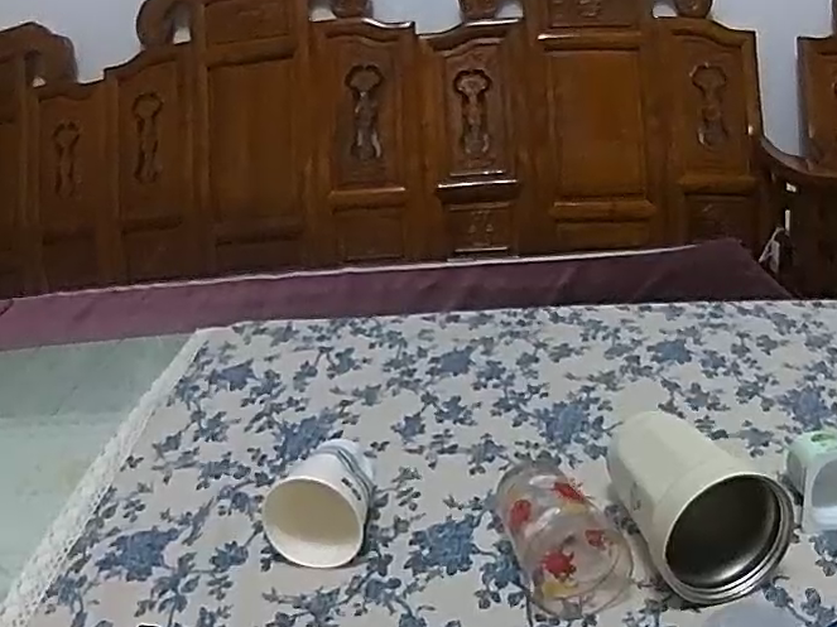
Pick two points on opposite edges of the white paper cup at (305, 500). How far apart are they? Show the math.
Physical size ≈ 7.2 cm
Endpoints: (265, 494), (371, 511)
Size in pixels = √((371 - 265)² + (511 - 494)²) = 107 px
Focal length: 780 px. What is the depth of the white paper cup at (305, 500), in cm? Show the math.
Distance from the camera = focal length · physical size / size in pixels = 780 · 7.2 / 107 = 52.5 cm
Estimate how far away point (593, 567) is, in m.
0.503
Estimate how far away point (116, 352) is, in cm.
88.8
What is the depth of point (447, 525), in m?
0.557
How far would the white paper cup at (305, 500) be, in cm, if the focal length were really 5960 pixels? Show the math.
Distance from the camera = focal length · physical size / size in pixels = 5960 · 7.2 / 107 = 401.0 cm
